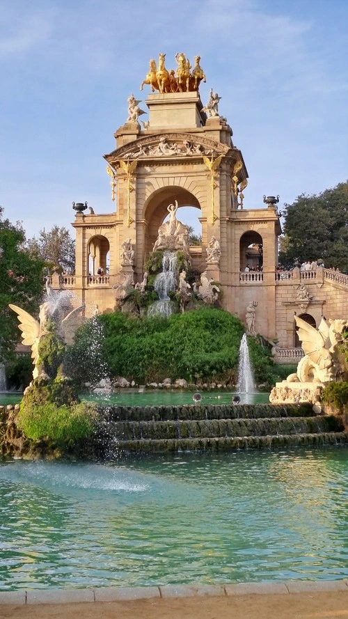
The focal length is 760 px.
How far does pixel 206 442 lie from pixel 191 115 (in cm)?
3024

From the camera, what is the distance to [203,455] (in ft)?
52.7

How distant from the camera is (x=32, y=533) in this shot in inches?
376

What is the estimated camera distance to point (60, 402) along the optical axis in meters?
15.1

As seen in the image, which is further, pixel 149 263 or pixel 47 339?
pixel 149 263

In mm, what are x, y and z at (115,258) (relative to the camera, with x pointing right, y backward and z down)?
(-3210, -41969, -2806)

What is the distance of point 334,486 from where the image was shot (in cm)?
1252

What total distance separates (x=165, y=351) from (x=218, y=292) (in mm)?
5875

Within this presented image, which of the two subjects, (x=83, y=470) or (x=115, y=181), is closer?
(x=83, y=470)

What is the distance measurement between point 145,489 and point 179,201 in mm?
34509

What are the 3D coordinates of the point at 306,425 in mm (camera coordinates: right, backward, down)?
(3176, -18203, 2768)

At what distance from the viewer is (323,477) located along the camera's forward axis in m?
13.3

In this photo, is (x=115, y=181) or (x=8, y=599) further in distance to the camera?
(x=115, y=181)

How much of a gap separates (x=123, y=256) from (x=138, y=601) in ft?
114

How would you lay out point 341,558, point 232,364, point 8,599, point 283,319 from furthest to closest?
point 283,319 > point 232,364 > point 341,558 > point 8,599

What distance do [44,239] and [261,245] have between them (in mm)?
18695

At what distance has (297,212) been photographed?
50531 millimetres

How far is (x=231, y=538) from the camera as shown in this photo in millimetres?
9188

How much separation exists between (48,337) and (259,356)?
20.3 m

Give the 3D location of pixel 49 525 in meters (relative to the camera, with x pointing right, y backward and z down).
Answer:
(-1.63, -9.98, 2.83)

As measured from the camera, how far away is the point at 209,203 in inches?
1603

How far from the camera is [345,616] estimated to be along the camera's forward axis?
5.80 m

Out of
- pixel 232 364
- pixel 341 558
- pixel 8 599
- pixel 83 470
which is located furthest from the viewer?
pixel 232 364
